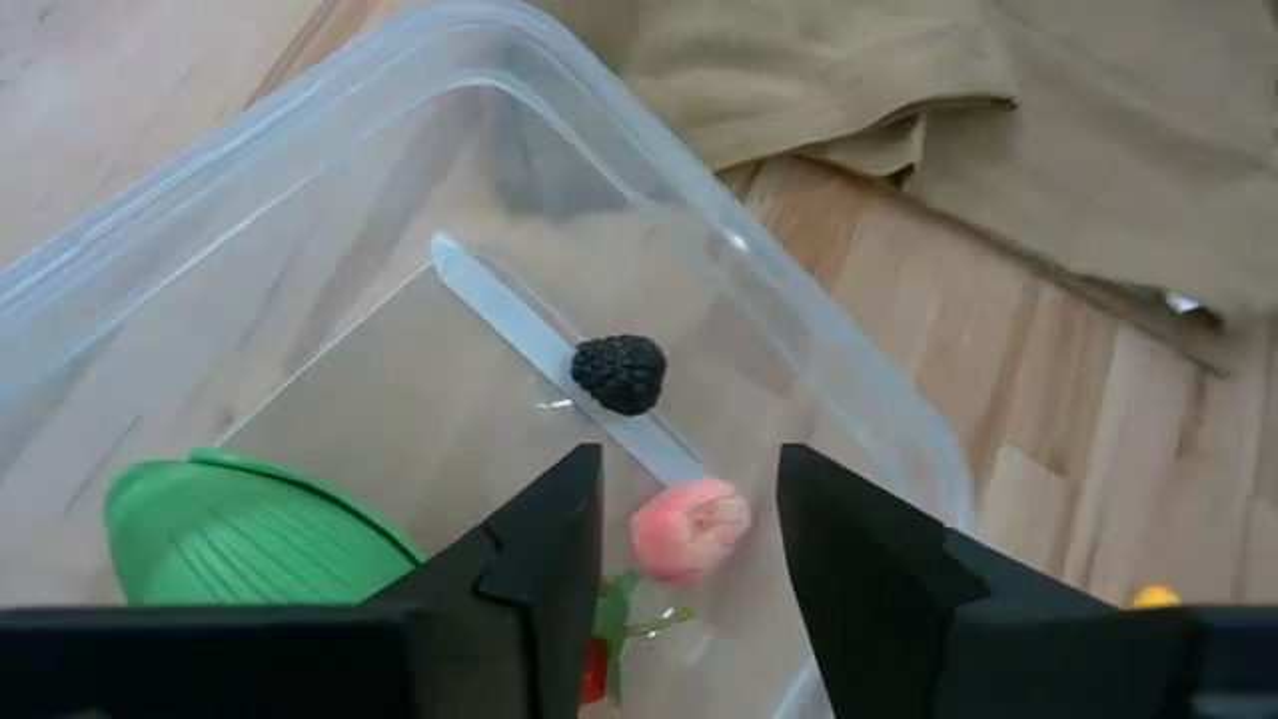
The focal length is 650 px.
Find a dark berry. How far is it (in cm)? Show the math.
Location: (622, 374)
Edge pixels: (574, 356), (662, 385)
Size in pixels = √((662 - 574)² + (385 - 356)²) = 93 px
Real size ≈ 2.7 cm
Distance = focal length · real size / size in pixels = 650 · 2.7 / 93 = 18.9 cm
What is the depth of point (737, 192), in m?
0.231
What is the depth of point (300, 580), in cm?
12.8
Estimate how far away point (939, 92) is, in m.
0.244
